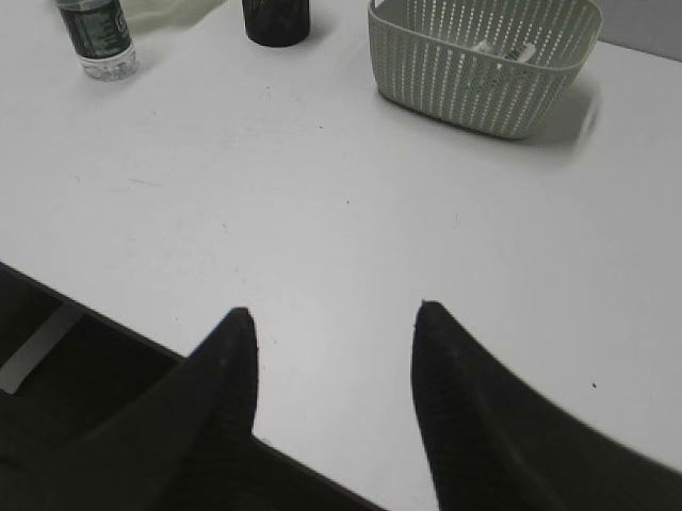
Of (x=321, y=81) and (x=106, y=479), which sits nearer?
(x=106, y=479)

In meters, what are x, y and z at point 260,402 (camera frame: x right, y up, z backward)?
(-0.056, -0.113, -0.353)

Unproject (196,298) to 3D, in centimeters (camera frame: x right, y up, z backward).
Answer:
(-11.3, -4.8, -40.3)

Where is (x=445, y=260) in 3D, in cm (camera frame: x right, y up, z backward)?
(8.4, -2.0, -42.8)

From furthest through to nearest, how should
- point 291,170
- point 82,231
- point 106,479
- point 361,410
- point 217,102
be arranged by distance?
point 217,102, point 291,170, point 82,231, point 361,410, point 106,479

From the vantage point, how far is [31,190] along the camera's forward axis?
0.47 meters

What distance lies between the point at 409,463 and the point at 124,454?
0.974ft

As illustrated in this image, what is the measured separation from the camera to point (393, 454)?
1.095 ft

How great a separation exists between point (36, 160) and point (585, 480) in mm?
545

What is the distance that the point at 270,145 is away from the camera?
512 millimetres

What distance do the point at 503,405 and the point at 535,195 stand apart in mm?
428

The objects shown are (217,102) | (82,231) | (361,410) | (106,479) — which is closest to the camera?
(106,479)

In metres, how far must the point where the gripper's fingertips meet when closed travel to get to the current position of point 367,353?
0.26

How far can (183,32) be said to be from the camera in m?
0.63

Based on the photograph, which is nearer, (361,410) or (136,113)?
(361,410)

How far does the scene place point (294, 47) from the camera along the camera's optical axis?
61.6cm

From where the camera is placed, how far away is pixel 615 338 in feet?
1.27

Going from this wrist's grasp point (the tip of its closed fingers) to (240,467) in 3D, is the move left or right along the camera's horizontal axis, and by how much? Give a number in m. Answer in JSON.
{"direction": "left", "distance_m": 0.019}

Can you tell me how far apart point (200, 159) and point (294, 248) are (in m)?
0.14

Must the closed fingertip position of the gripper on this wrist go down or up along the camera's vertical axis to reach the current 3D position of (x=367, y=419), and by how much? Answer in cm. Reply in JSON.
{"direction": "down", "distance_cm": 9.6}

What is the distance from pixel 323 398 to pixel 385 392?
0.04 meters

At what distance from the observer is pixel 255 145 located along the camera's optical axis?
1.677ft

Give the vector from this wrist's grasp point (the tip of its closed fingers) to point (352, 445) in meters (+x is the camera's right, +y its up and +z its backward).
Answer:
(0.007, -0.109, -0.215)

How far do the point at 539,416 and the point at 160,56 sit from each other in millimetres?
619

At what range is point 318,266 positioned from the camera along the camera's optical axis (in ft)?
1.39

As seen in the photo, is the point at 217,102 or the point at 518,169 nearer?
the point at 518,169

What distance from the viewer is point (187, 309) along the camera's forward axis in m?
0.40
